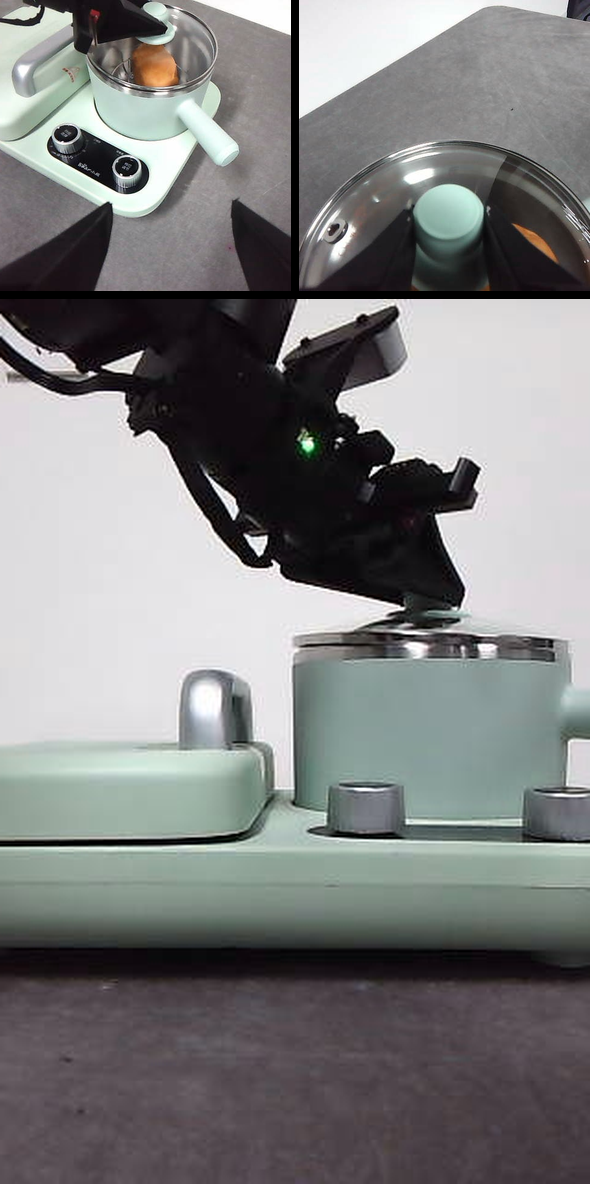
Prompt: From the jaws, how far left or right is the orange-brown potato at (153, 66)?
Response: 2.2 cm left

Prompt: How far must you still advance to be level with the orange-brown potato at (153, 66)?
Response: ~23.1 cm

